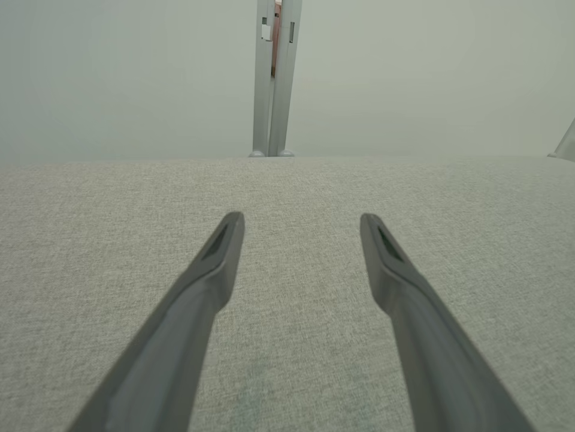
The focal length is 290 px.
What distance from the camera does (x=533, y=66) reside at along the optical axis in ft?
2.377

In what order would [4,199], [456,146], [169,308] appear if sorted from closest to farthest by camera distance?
1. [169,308]
2. [4,199]
3. [456,146]

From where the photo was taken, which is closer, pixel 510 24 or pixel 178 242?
pixel 178 242

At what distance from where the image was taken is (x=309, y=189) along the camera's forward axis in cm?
29.2

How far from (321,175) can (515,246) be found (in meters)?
0.193

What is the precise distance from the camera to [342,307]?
0.180 m

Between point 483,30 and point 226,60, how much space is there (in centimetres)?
58.4

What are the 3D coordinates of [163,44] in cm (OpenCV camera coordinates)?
(-21.9, -30.4, 50.5)

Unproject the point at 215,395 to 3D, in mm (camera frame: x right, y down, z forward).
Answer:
(-33, 83, 136)

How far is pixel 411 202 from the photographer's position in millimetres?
289

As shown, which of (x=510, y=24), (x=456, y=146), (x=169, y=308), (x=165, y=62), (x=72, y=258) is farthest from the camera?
(x=456, y=146)

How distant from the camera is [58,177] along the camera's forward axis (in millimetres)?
279

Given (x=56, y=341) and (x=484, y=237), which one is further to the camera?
(x=484, y=237)

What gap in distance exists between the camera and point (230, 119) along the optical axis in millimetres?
614

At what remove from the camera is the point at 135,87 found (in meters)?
0.534

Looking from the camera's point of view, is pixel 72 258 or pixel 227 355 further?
pixel 72 258

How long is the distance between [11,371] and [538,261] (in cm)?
35.4

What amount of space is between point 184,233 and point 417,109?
0.695 m

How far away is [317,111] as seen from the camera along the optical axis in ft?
2.139

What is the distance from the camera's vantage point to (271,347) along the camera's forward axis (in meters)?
0.156

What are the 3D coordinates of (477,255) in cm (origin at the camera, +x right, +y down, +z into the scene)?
(15.3, 3.2, 23.2)

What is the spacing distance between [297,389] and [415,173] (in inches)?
11.93

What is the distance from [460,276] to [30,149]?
727 millimetres
